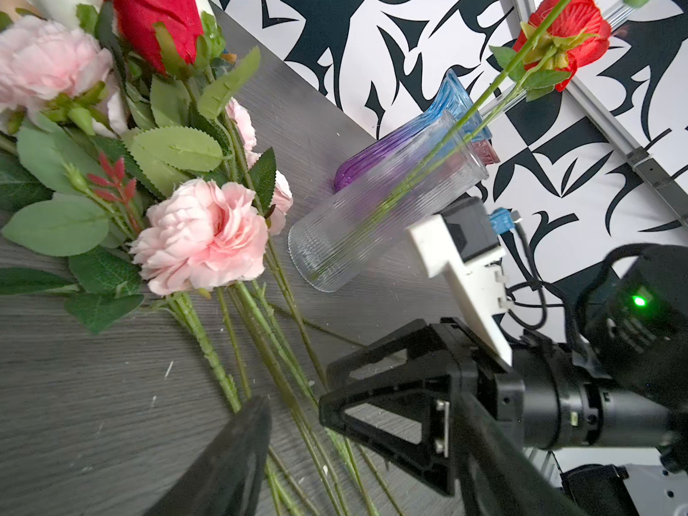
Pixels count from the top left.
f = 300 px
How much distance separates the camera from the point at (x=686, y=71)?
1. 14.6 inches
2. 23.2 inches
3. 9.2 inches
2
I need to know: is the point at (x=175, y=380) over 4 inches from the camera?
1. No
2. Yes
2
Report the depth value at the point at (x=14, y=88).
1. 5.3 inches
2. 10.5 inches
1
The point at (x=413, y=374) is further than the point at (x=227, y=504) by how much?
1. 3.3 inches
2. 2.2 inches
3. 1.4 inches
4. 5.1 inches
1
